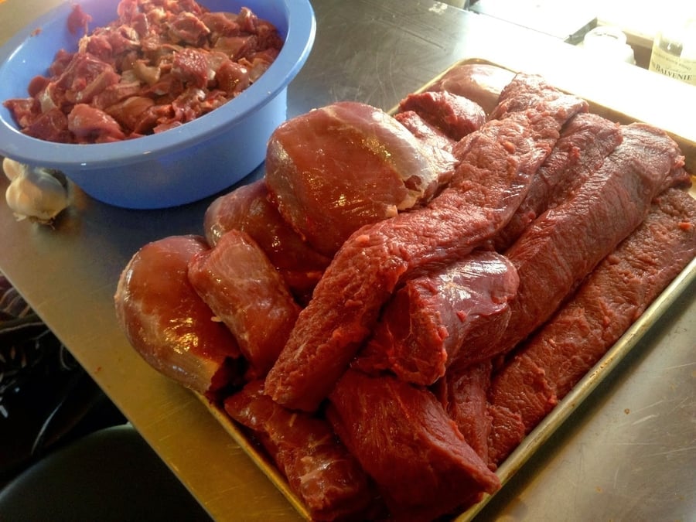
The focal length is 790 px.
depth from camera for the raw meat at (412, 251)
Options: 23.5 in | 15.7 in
23.5 in
